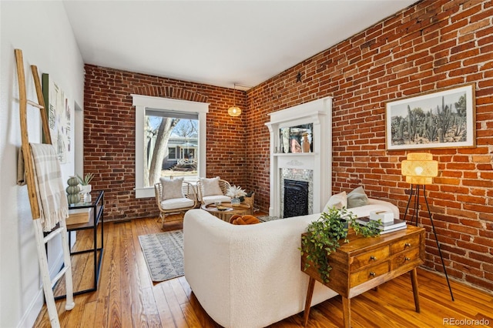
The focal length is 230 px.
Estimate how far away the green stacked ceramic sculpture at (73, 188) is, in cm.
232.8
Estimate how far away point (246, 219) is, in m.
2.001
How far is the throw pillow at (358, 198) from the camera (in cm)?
261.5
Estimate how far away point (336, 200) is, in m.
2.474
